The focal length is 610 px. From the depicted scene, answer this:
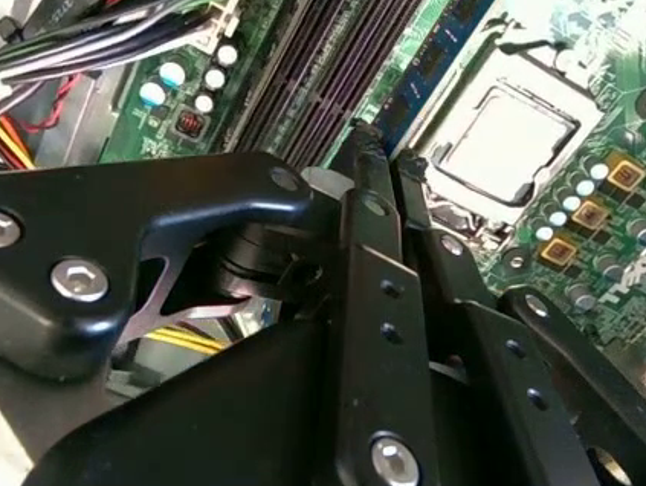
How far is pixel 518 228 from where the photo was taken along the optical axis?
22.2cm

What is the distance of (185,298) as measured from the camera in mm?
105

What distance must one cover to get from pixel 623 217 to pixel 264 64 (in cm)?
14.3

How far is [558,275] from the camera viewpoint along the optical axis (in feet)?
0.78

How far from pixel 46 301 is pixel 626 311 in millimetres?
241

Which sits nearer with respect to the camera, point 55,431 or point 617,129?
point 55,431

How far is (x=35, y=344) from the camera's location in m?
0.07

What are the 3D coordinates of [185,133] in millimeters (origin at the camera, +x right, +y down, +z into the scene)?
(-45, -36, 199)

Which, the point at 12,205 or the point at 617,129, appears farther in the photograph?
the point at 617,129

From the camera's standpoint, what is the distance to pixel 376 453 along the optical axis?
0.06m

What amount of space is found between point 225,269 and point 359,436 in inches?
2.02

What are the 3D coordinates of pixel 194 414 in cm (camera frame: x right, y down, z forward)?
(-1.4, 1.9, 6.7)

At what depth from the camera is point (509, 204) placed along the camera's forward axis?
0.21 metres

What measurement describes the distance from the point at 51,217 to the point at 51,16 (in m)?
0.07

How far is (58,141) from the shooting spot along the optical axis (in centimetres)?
20.9

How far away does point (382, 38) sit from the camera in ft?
0.60

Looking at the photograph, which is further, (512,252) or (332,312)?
(512,252)

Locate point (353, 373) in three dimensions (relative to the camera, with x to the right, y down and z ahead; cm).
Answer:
(0.4, 1.5, 7.3)

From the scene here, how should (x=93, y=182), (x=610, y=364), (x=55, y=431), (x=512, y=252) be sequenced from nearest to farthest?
1. (x=55, y=431)
2. (x=93, y=182)
3. (x=610, y=364)
4. (x=512, y=252)

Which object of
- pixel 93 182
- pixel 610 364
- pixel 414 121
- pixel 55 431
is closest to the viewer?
pixel 55 431

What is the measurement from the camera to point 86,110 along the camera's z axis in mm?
206

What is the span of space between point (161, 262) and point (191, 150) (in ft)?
0.38
